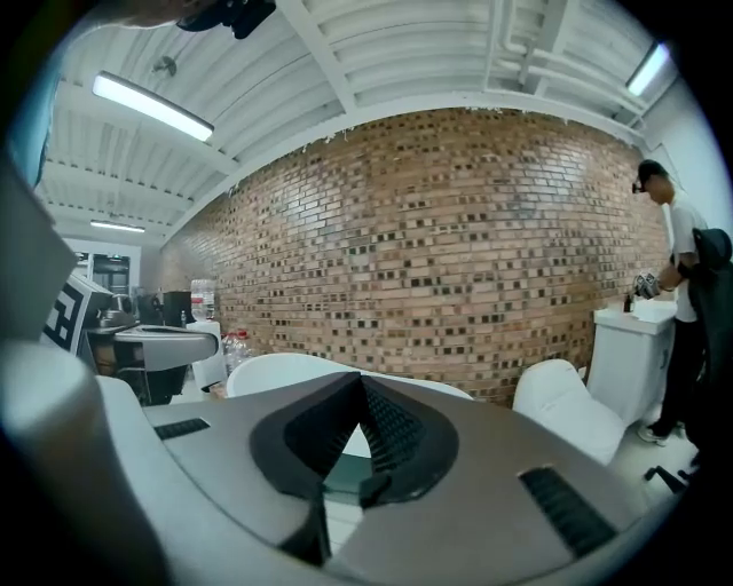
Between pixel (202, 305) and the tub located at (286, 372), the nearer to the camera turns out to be the tub located at (286, 372).
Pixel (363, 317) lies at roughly 117.2cm from the camera.
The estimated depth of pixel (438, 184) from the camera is 101.4cm.
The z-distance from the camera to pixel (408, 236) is 108.0cm.
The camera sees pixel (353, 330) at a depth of 119.6cm.
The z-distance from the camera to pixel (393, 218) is 111.0cm.
